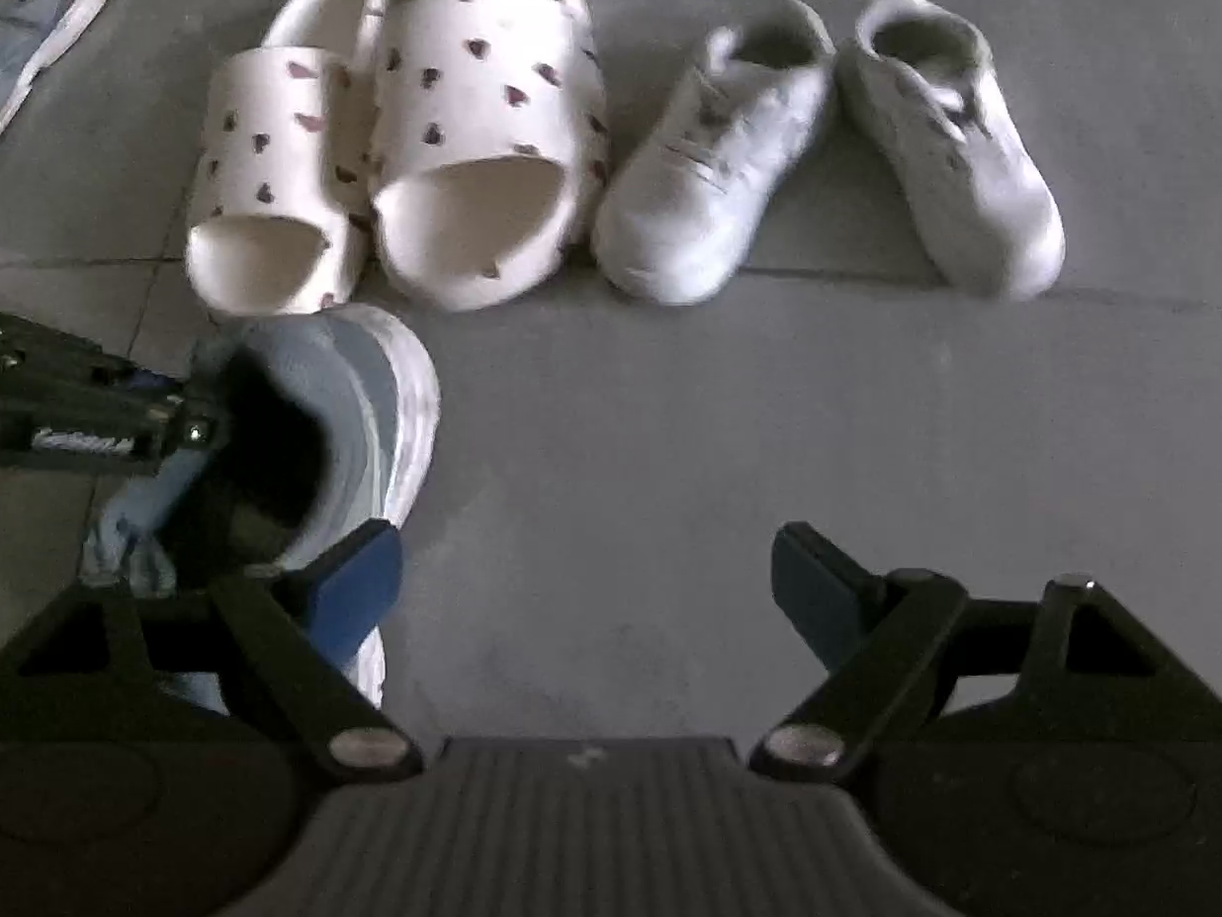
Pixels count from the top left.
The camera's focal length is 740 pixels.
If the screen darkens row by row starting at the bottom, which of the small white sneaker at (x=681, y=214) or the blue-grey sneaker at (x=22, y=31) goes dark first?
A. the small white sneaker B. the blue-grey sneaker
A
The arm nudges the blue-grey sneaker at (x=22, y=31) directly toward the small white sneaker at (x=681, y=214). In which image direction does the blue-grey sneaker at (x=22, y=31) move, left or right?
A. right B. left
A
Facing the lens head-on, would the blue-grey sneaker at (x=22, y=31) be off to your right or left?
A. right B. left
A
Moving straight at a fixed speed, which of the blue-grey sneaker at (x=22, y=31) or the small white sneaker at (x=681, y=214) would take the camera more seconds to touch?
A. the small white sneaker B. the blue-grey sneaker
B
